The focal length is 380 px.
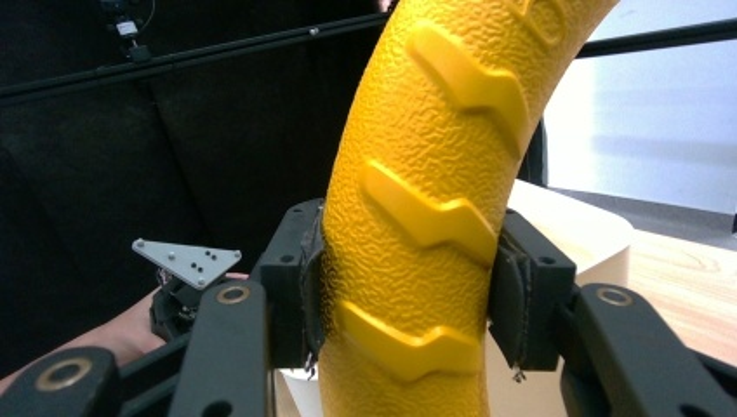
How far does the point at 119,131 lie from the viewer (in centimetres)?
107.9

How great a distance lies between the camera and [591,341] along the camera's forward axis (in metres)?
0.063

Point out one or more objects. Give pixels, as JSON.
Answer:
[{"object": "yellow ring", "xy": [418, 209]}]

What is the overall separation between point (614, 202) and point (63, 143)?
206.2cm

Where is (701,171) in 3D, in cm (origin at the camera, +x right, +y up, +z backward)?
(126.6, 14.0, -142.4)

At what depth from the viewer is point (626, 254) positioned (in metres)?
0.239

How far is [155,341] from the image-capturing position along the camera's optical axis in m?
0.353

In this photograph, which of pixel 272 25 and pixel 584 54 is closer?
pixel 584 54

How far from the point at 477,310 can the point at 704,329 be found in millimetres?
390

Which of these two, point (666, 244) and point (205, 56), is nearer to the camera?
point (666, 244)

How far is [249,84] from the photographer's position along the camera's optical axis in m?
1.234

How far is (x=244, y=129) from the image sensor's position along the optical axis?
4.146ft

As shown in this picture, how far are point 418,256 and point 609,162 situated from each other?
1919 mm

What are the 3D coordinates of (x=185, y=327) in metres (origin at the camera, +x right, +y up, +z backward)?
(-0.172, -0.113, -0.355)

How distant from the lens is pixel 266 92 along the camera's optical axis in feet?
4.165

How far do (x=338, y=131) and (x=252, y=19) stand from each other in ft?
1.554

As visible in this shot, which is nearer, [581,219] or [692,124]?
[581,219]

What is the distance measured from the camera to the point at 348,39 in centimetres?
137.4
